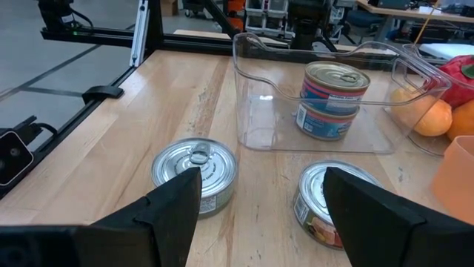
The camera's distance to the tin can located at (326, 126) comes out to 12.7 inches.
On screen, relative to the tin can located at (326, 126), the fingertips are lower.
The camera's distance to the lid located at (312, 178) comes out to 10.0 inches.
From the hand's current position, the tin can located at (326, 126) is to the right.
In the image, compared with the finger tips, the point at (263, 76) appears higher.
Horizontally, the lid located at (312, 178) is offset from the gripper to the right.
